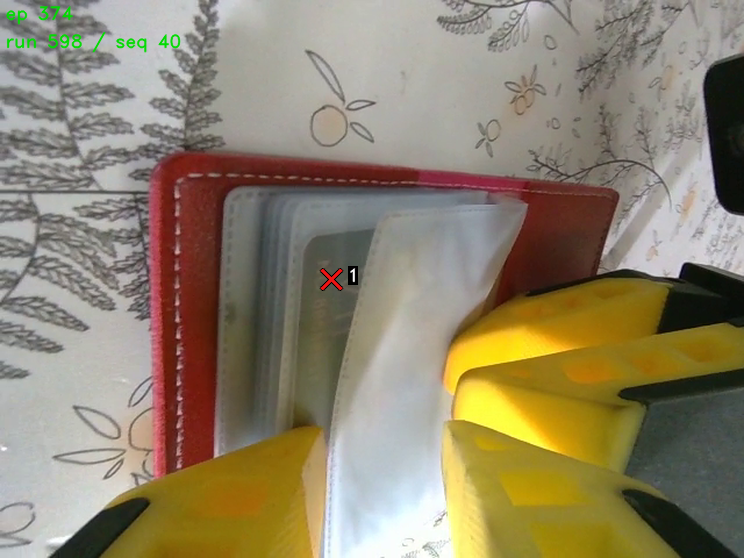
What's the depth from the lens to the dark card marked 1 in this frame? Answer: The camera is 4 in from the dark card marked 1.
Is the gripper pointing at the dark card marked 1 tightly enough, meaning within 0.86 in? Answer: No.
